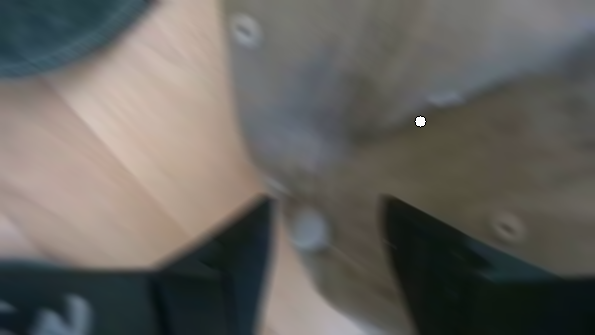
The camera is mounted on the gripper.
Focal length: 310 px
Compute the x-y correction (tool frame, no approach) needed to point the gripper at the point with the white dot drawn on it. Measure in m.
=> Right 0.041 m, up 0.030 m.
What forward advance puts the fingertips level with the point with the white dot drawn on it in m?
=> 0.027 m.
